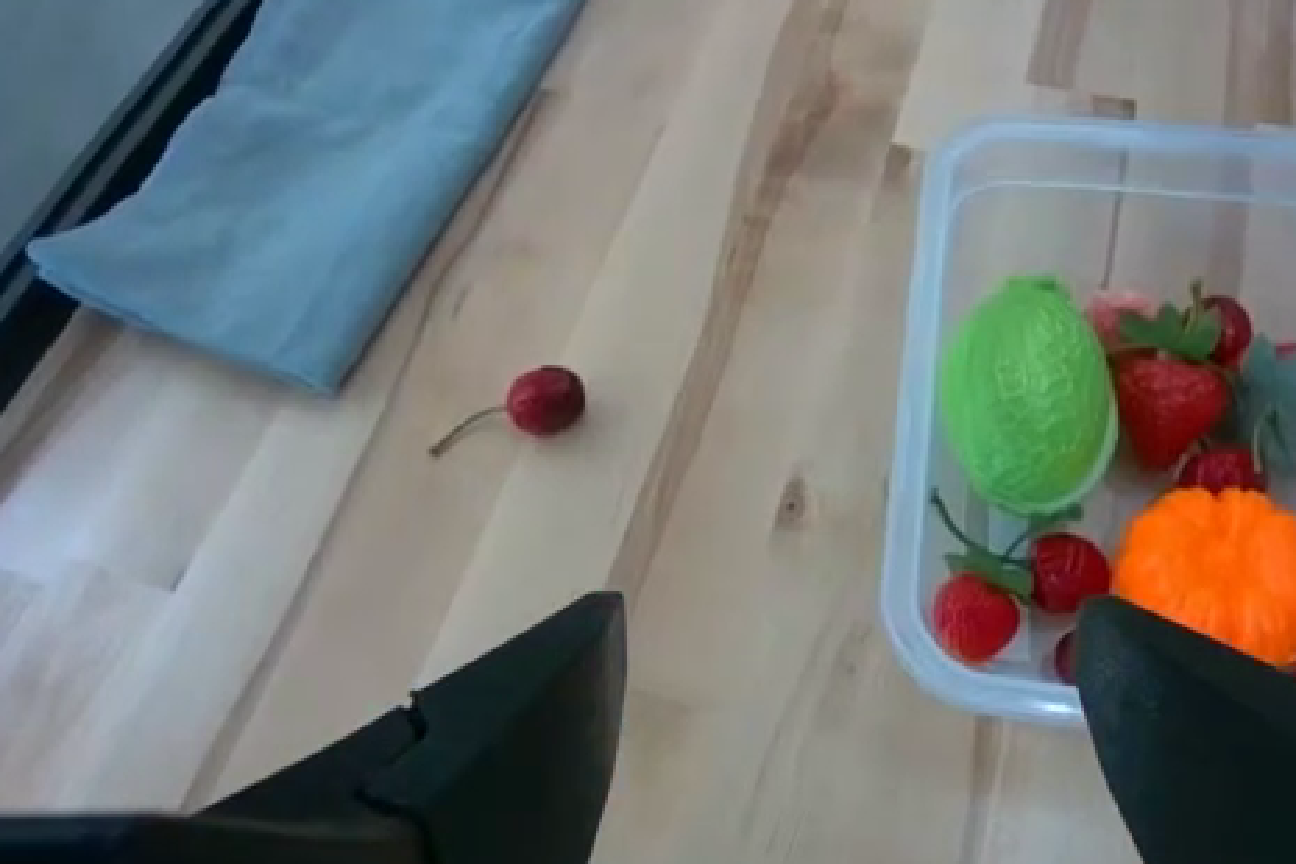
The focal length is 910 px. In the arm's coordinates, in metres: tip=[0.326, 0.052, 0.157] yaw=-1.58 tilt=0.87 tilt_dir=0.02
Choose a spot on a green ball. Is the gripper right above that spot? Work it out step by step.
Green ball: pixel (1027, 391)
Spot straight below the gripper: (834, 833)
Error right in the picture ≈ 0.054 m
Error up in the picture ≈ 0.104 m
Picture right, in the arm's axes = (cos(yaw), sin(yaw)) = (cos(-1.58), sin(-1.58)) = (-0.009, -1.000)
Picture up, in the arm's axes = (-sin(yaw), cos(yaw)) = (1.000, -0.009)
Move = error right × picture right + error up × picture up = 0.054 × (-0.009, -1.000) + 0.104 × (1.000, -0.009) = (0.104, -0.055) m
Goal = tip + move = (0.326, 0.052) + (0.104, -0.055) = (0.430, -0.003) m
Distance to move = √(0.104² + (-0.055)²) = 0.118 m
Lined up (within 0.02 m)? 0.118 ≥ 0.02, so no
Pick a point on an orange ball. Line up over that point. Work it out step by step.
Orange ball: pixel (1222, 569)
Spot straight below the gripper: (834, 833)
Error right in the picture ≈ 0.099 m
Error up in the picture ≈ 0.055 m
Picture right, in the arm's axes = (cos(yaw), sin(yaw)) = (cos(-1.58), sin(-1.58)) = (-0.009, -1.000)
Picture up, in the arm's axes = (-sin(yaw), cos(yaw)) = (1.000, -0.009)
Move = error right × picture right + error up × picture up = 0.099 × (-0.009, -1.000) + 0.055 × (1.000, -0.009) = (0.054, -0.099) m
Goal = tip + move = (0.326, 0.052) + (0.054, -0.099) = (0.380, -0.047) m
Distance to move = √(0.054² + (-0.099)²) = 0.113 m
Lined up before the move (within 0.02 m)? 0.113 ≥ 0.02, so no
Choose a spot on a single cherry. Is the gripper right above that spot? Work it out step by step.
Single cherry: pixel (542, 399)
Spot straight below the gripper: (834, 833)
Error right in the picture ≈ -0.089 m
Error up in the picture ≈ 0.127 m
Picture right, in the arm's axes = (cos(yaw), sin(yaw)) = (cos(-1.58), sin(-1.58)) = (-0.009, -1.000)
Picture up, in the arm's axes = (-sin(yaw), cos(yaw)) = (1.000, -0.009)
Move = error right × picture right + error up × picture up = -0.089 × (-0.009, -1.000) + 0.127 × (1.000, -0.009) = (0.128, 0.088) m
Goal = tip + move = (0.326, 0.052) + (0.128, 0.088) = (0.454, 0.140) m
Distance to move = √(0.128² + 0.088²) = 0.155 m
Lined up (within 0.02 m)? 0.155 ≥ 0.02, so no
